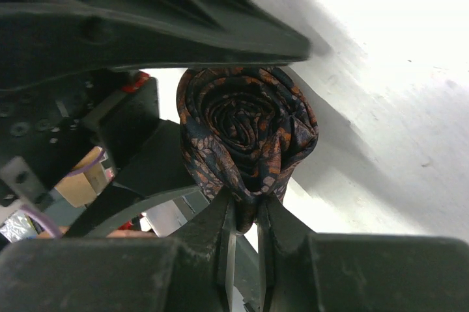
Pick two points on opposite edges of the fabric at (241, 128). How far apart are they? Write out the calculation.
True size ≈ 6.7 cm
Edges: (190, 173), (293, 83)
Apparent size = √((293 - 190)² + (173 - 83)²) = 137 px
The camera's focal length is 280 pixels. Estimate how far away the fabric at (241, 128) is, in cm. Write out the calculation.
Distance from the camera = focal length · true size / apparent size = 280 · 6.7 / 137 = 13.7 cm
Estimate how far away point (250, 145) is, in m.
0.13
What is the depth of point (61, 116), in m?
0.13
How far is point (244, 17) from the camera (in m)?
0.11
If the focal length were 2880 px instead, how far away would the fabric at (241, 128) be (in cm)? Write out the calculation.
Distance from the camera = focal length · true size / apparent size = 2880 · 6.7 / 137 = 140.8 cm
